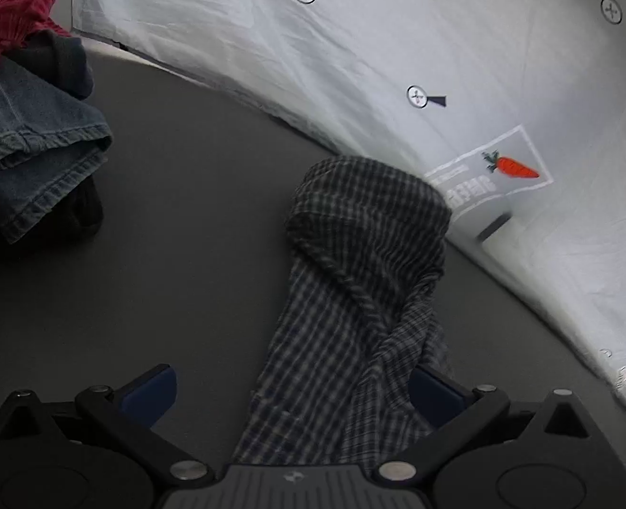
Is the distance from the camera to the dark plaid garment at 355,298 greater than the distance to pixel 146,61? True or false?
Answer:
False.
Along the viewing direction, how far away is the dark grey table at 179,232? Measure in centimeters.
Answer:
Approx. 30.2 centimeters.
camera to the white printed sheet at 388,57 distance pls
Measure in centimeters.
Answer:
Approx. 35.8 centimeters.
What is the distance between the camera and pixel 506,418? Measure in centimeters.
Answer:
Approx. 8.0 centimeters.
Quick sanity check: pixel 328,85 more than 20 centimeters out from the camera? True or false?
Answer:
True.
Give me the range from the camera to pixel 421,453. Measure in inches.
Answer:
Approx. 2.5 inches.
